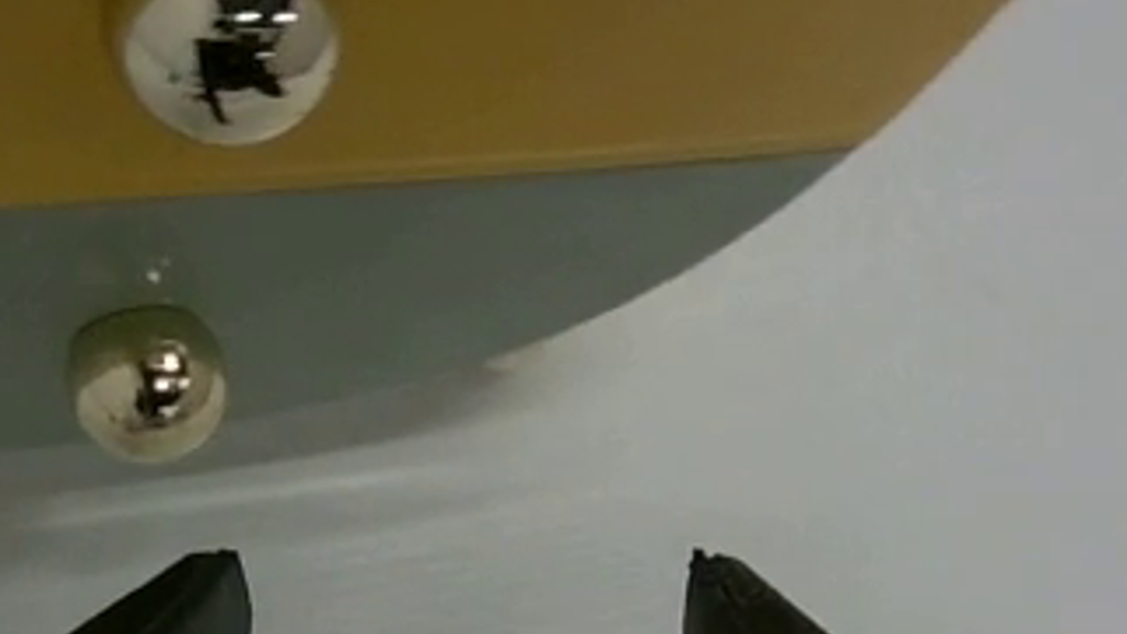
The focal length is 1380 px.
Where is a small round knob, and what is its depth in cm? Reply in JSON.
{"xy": [145, 369], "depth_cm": 19.0}
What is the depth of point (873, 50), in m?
0.179
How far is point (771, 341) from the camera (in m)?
0.311
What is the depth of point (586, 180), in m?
0.190
